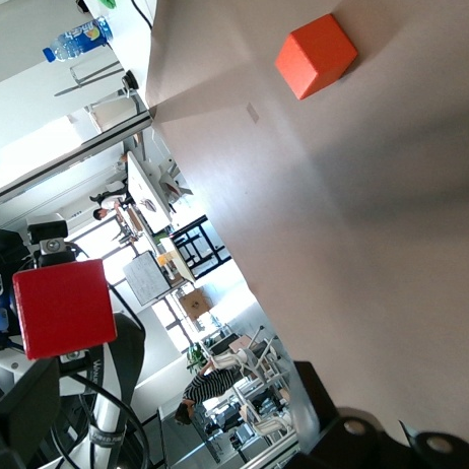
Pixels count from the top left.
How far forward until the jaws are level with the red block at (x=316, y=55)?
roughly 21.7 cm
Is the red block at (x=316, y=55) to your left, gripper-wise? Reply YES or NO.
NO
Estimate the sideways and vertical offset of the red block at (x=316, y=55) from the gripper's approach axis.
11.5 cm right, 19.3 cm up
